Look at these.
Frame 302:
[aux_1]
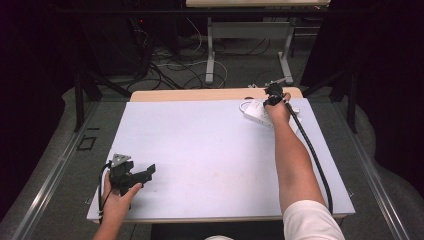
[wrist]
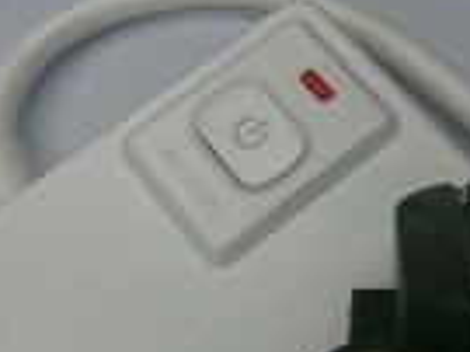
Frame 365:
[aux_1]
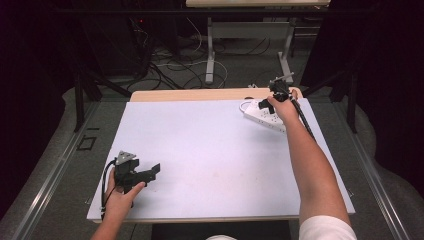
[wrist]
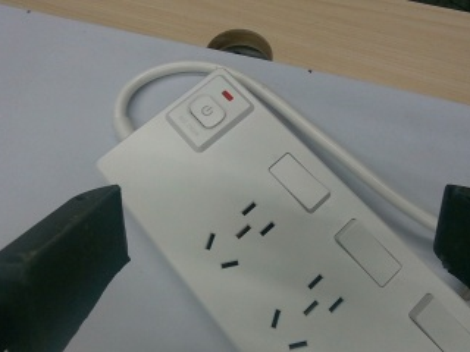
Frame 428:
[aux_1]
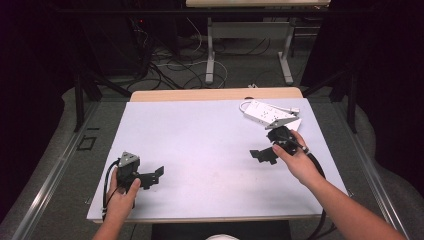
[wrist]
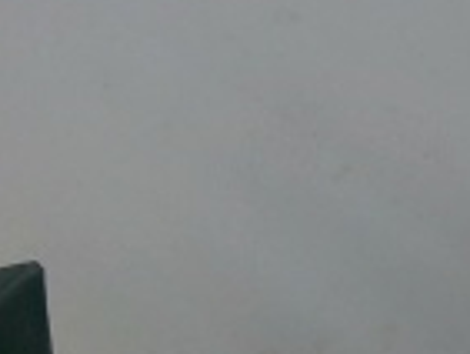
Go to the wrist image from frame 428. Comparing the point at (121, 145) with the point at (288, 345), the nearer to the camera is the point at (288, 345).
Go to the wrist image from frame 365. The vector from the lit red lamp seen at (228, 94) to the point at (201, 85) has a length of 1.6 cm.
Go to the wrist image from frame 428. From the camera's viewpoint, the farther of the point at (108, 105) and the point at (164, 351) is the point at (108, 105).
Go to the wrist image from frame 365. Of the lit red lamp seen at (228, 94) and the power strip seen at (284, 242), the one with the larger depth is the lit red lamp.
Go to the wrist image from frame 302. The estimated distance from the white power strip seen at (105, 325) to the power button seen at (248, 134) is 3.7 cm.
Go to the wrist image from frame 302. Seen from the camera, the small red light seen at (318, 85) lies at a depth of 12.6 cm.
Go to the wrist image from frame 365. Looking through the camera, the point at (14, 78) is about 21.1 cm away.
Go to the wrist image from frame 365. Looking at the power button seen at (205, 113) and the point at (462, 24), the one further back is the point at (462, 24).
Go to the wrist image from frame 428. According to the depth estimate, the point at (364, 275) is 20.8 cm from the camera.
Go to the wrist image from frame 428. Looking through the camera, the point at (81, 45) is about 27.1 cm away.
